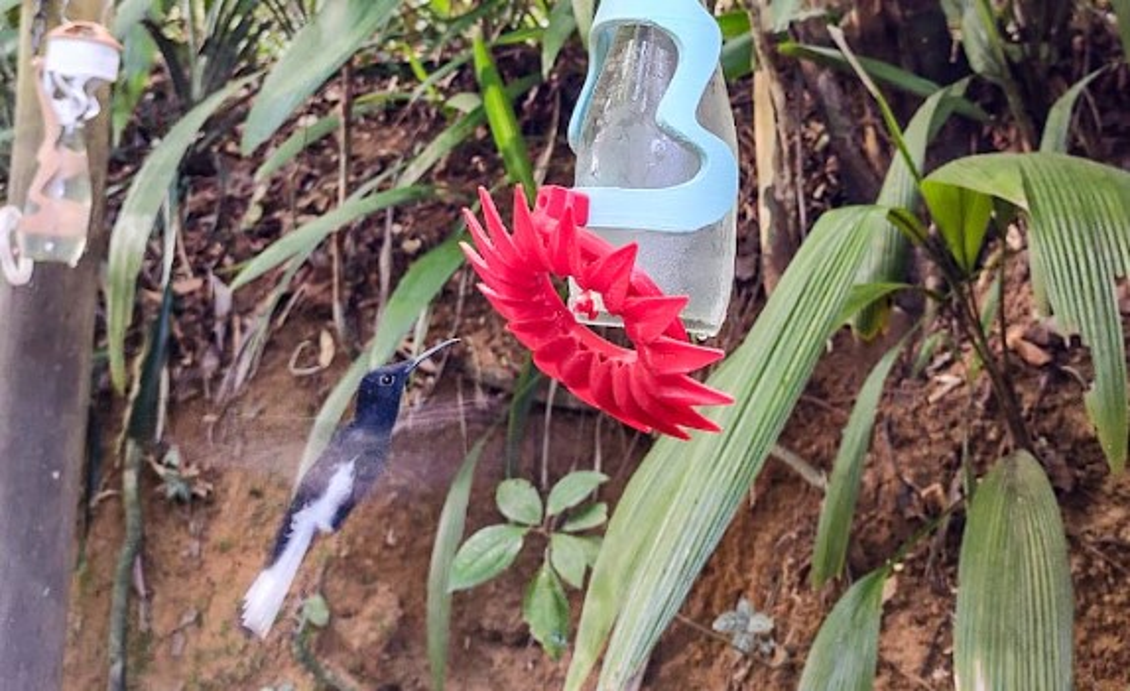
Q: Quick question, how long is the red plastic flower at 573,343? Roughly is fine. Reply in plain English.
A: Looks like 10 centimeters.
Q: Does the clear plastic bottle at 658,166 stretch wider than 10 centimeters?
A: no
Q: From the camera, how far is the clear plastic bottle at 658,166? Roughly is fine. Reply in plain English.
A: I'd say 63 centimeters.
